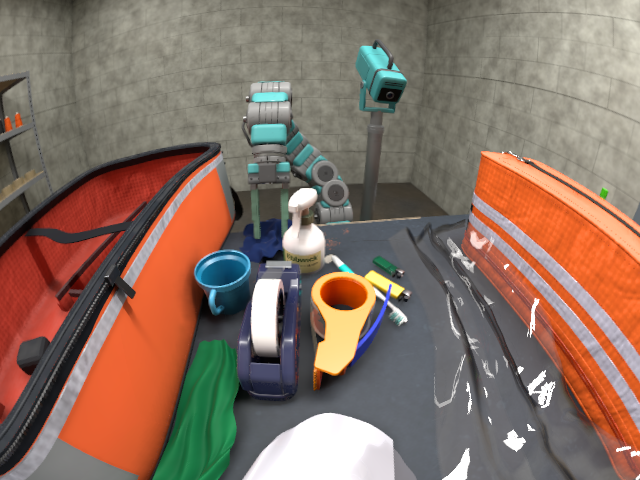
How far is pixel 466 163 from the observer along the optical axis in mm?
2120

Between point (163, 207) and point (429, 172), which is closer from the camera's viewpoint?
point (163, 207)

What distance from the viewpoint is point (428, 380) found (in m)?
0.28

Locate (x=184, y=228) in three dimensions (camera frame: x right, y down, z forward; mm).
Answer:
(-200, -17, 354)

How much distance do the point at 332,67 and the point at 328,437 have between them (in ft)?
9.35

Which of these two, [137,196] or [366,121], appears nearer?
[137,196]

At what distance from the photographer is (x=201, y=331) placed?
0.33 metres

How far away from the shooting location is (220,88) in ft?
7.18

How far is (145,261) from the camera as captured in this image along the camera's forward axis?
236 mm

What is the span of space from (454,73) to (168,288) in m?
2.80

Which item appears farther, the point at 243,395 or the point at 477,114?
the point at 477,114

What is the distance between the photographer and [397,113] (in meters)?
2.68

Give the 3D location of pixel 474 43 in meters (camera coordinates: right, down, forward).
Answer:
(1.360, -1.730, 1.581)

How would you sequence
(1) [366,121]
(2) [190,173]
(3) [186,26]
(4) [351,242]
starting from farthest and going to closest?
(1) [366,121]
(3) [186,26]
(4) [351,242]
(2) [190,173]

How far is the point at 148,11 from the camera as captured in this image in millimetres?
1503

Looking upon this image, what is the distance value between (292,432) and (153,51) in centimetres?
306.3

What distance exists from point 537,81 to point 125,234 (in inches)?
87.22

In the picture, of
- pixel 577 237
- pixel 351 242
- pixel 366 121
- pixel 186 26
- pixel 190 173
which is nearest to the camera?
pixel 577 237

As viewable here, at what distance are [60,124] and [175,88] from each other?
4.443ft

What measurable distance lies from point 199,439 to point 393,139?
3.15 metres

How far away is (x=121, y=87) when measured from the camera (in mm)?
1871

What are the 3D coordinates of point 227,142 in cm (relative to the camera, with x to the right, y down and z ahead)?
(-96.9, -102.1, 251.8)

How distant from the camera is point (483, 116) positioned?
1.77 m
